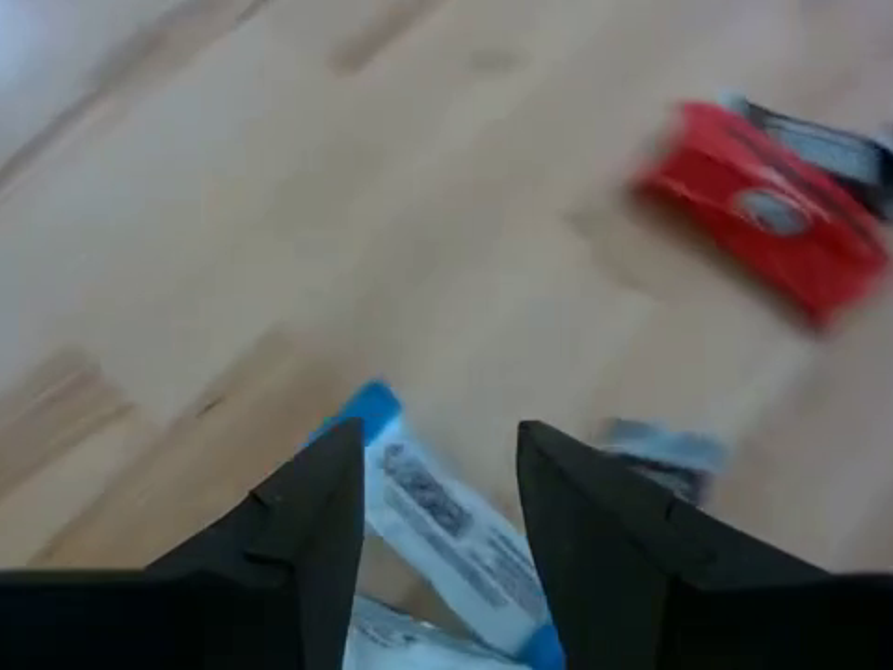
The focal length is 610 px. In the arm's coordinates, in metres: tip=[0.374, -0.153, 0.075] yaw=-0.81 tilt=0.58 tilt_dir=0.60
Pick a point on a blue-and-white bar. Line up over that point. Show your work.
Blue-and-white bar: at (443, 531)
Going straight down, the gripper lands at: (402, 458)
Offset right in the image ~ 0.011 m
Offset up in the image ~ -0.020 m
Image right, in the arm's axes = (cos(yaw), sin(yaw)) = (cos(-0.81), sin(-0.81)) = (0.689, -0.724)
Image up, in the arm's axes = (-sin(yaw), cos(yaw)) = (0.724, 0.689)
Move = offset right * image right + offset up * image up = 0.011 * (0.689, -0.724) + (-0.020) * (0.724, 0.689) = (-0.007, -0.022) m
Goal = tip + move = (0.374, -0.153) + (-0.007, -0.022) = (0.367, -0.175) m
Length of the move = sqrt((-0.007)**2 + (-0.022)**2) = 0.023 m
Already lined up (within 0.02 m)? 0.023 >= 0.02, so no
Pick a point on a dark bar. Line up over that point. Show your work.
Dark bar: at (663, 449)
Going straight down, the gripper lands at: (402, 458)
Offset right in the image ~ 0.078 m
Offset up in the image ~ 0.002 m
Image right, in the arm's axes = (cos(yaw), sin(yaw)) = (cos(-0.81), sin(-0.81)) = (0.689, -0.724)
Image up, in the arm's axes = (-sin(yaw), cos(yaw)) = (0.724, 0.689)
Move = offset right * image right + offset up * image up = 0.078 * (0.689, -0.724) + 0.002 * (0.724, 0.689) = (0.055, -0.055) m
Goal = tip + move = (0.374, -0.153) + (0.055, -0.055) = (0.429, -0.208) m
Length of the move = sqrt(0.055**2 + (-0.055)**2) = 0.078 m
Already lined up (within 0.02 m)? 0.078 >= 0.02, so no
